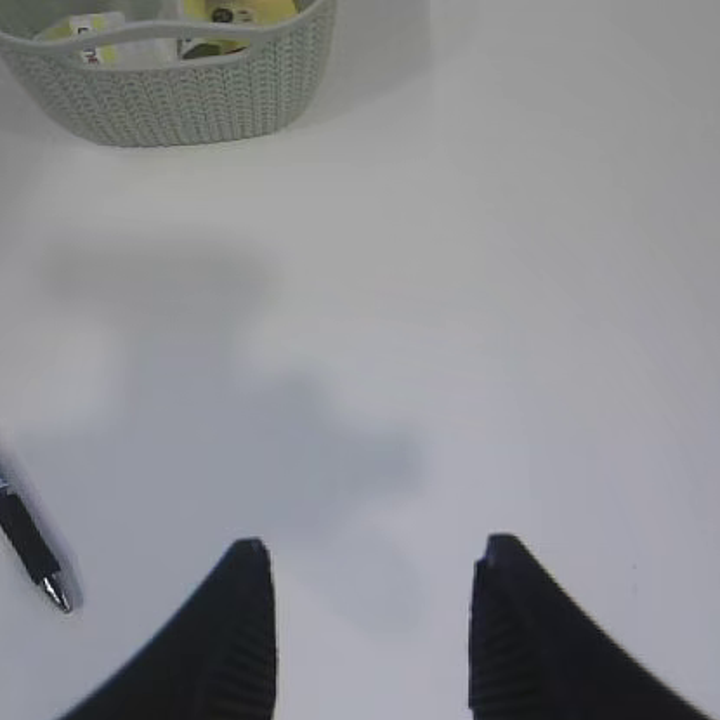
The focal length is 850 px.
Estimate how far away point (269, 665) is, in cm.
11.0
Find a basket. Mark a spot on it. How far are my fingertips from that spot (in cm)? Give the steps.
Where the fingertips would meet: at (369, 562), depth ≈ 12.1 cm
Basket: at (245, 94), depth ≈ 37.0 cm
Ahead = object depth - fingertip depth = 37.0 - 12.1 = 24.9 cm
Right of the fingertips ≈ -5.6 cm
Down from the fingertips ≈ -15.1 cm
Straight-line distance = √(ahead² + right² + down²) = √(24.9² + (-5.6)² + (-15.1)²) = 29.7 cm
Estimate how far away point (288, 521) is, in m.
0.364
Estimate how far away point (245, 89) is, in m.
0.365
